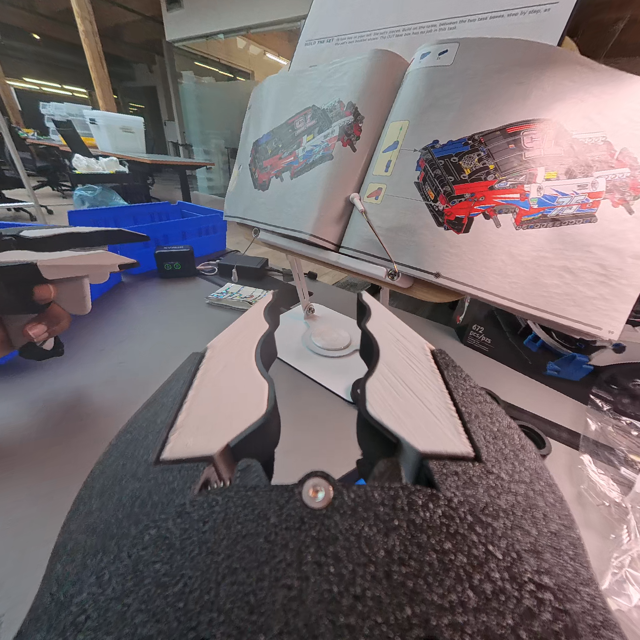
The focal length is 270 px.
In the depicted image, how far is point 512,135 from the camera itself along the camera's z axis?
0.710 ft

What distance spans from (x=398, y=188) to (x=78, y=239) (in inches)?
12.49

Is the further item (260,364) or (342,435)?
(342,435)

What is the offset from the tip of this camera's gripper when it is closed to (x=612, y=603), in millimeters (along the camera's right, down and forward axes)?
(197, 206, 29)

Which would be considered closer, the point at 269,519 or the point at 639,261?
the point at 269,519

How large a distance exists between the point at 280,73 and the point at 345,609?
0.48 m

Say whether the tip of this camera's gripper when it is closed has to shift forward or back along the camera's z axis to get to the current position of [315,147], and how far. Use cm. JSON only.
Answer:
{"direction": "forward", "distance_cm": 14.2}

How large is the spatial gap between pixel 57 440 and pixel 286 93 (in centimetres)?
45.9

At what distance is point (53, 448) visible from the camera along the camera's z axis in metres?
0.26

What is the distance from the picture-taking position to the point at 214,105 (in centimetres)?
493.3

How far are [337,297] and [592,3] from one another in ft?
16.84

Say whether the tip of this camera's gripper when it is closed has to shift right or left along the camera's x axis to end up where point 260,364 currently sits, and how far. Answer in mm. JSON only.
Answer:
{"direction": "left", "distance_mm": 20}

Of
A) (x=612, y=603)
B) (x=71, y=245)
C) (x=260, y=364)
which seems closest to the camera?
(x=260, y=364)

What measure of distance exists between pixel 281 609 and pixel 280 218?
1.062 ft

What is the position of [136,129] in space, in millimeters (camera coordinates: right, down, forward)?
(-2470, -2569, 3621)

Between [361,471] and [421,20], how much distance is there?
44.5 cm

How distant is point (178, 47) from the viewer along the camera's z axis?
4871 millimetres

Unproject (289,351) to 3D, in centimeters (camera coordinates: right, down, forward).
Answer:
(-4.6, 4.8, 40.2)

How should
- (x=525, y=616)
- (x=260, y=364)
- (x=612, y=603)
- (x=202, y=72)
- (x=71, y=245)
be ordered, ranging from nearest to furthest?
1. (x=525, y=616)
2. (x=260, y=364)
3. (x=612, y=603)
4. (x=71, y=245)
5. (x=202, y=72)

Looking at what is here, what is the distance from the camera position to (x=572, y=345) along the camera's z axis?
1.130ft

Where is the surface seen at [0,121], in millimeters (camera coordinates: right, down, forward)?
(-1919, -1192, 1612)

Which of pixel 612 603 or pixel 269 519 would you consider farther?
pixel 612 603

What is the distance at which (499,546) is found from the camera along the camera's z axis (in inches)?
1.77

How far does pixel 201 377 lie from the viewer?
82 millimetres

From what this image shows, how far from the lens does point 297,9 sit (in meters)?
3.43

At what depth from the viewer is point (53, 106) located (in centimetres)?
400.7

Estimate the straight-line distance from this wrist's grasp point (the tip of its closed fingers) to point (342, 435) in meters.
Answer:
0.20
